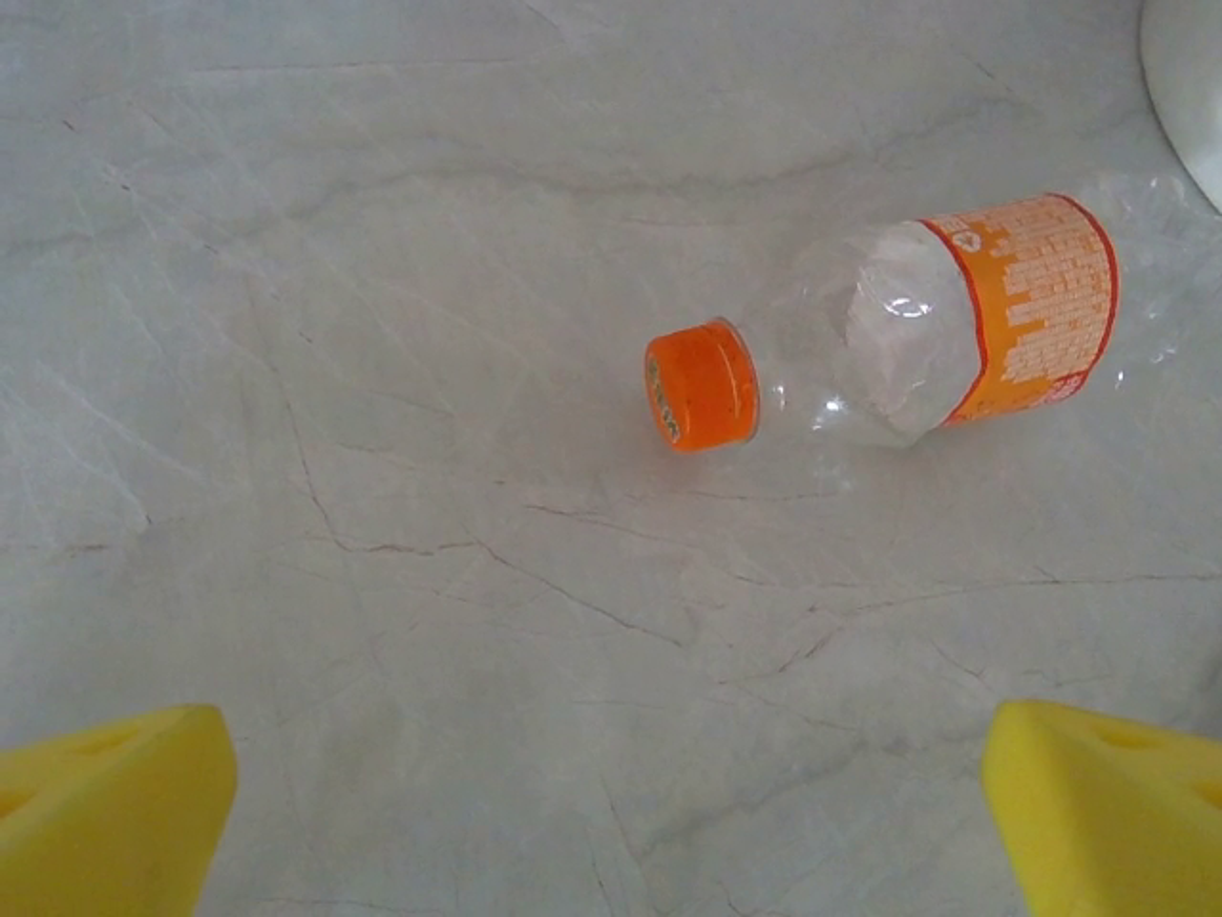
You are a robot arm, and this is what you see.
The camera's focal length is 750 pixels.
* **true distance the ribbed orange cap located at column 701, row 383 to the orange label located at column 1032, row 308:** 81 millimeters
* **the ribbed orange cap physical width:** 28 millimeters
